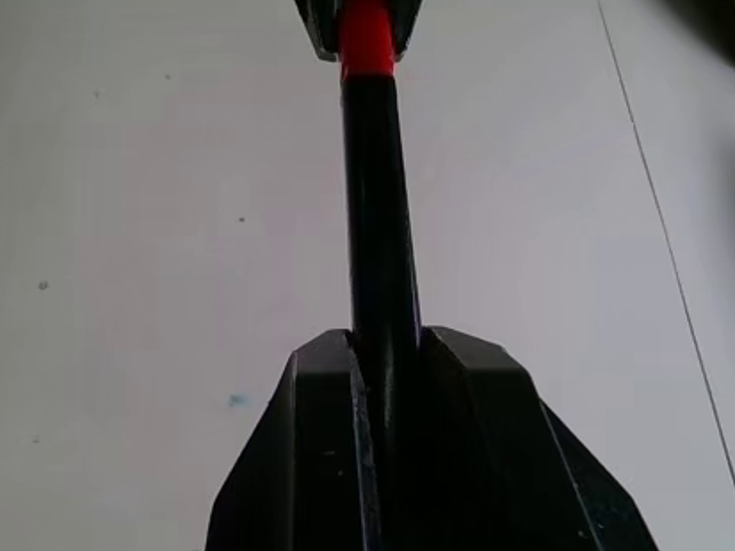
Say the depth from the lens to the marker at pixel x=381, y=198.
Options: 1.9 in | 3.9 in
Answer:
3.9 in
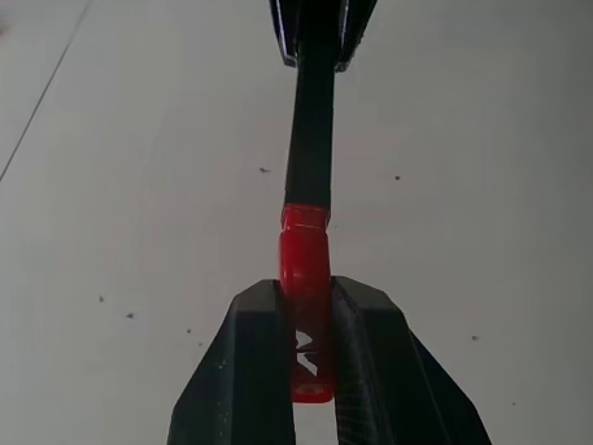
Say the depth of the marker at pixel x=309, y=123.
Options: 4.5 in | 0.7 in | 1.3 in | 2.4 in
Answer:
4.5 in
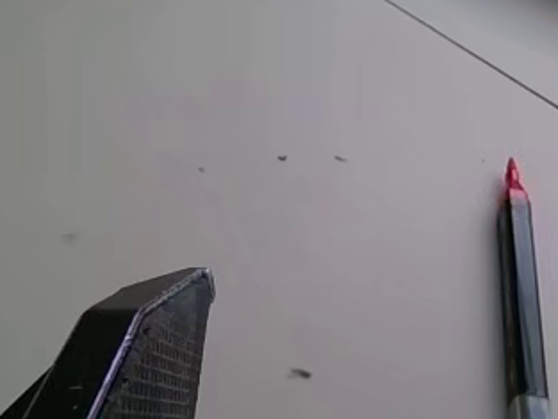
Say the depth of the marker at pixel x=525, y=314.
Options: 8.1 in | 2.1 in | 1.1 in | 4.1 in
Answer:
8.1 in
